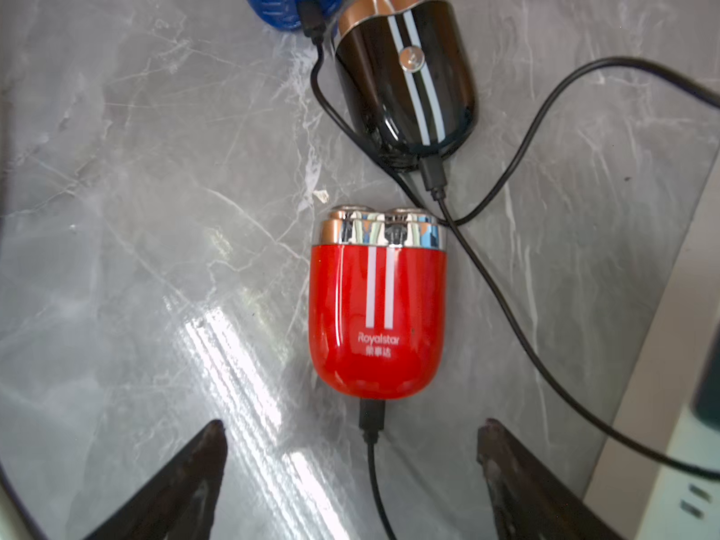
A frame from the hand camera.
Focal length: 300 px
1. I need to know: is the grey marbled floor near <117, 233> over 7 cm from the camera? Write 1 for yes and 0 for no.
1
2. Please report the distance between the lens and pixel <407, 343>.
11.2 cm
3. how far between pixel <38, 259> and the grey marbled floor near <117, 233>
4.1 cm
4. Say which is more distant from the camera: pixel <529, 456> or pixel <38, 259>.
Pixel <38, 259>
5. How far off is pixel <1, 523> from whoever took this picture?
13.1 cm
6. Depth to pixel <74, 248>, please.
14.8 cm
